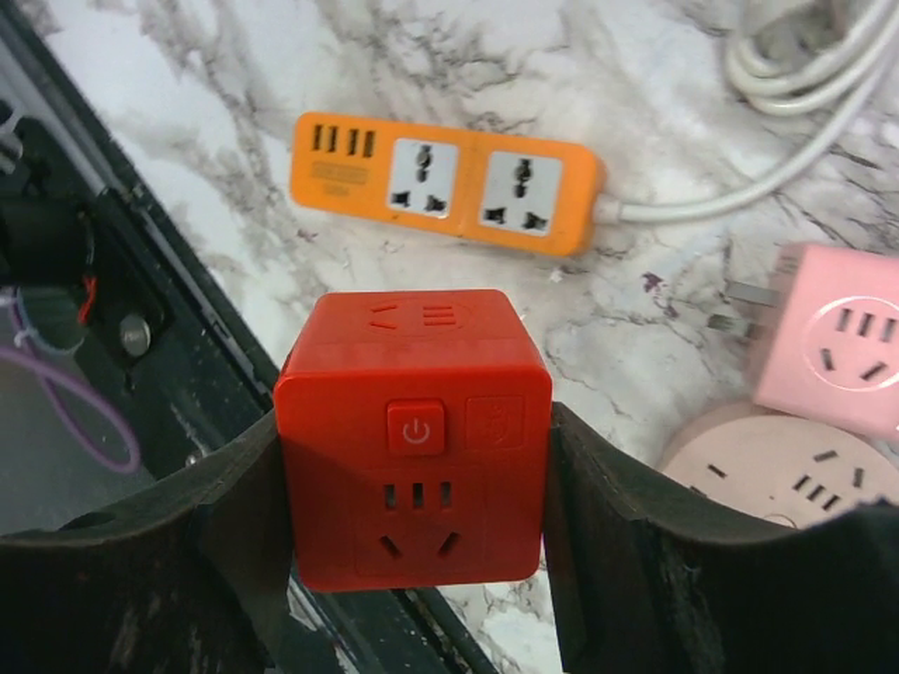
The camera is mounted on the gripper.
The spot occupied by the orange power strip at (495, 188) is where the pink plug at (822, 336) needs to end up; what move in the camera's left/right, up/down and forward/back directions gets it there?
=> Left by 10.6 cm, up by 6.8 cm and forward by 6.6 cm
For grasp planning: is the width of the orange power strip at (495, 188) more than 10 cm? True or false?
=> False
